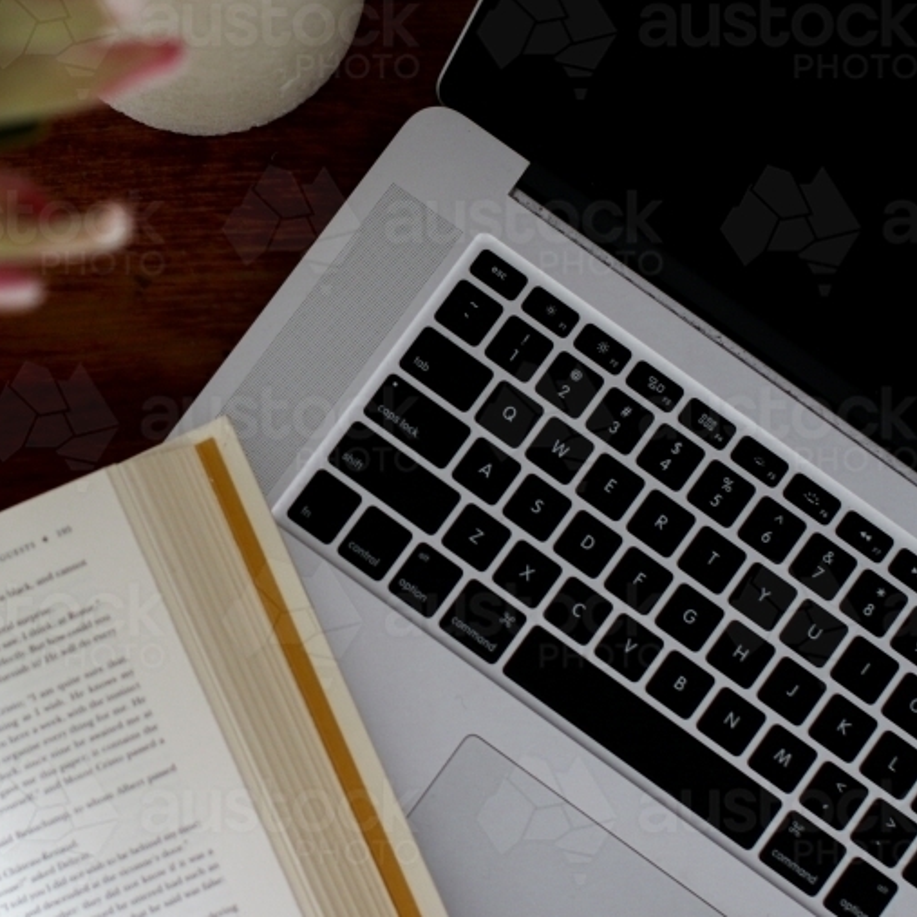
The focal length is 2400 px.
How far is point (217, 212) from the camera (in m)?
0.772
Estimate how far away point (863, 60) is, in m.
0.689
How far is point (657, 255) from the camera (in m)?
0.739
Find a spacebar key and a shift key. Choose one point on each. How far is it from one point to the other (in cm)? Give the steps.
Spacebar key: at (644, 737), depth ≈ 73.4 cm
Shift key: at (395, 478), depth ≈ 73.9 cm
Offset in the image plane ≈ 10.9 cm
Depth offset = 73.9 − 73.4 = 0.5 cm
Straight-line distance = √(offset in the image plane² + depth offset²) = √(10.9² + 0.5²) = 10.9 cm
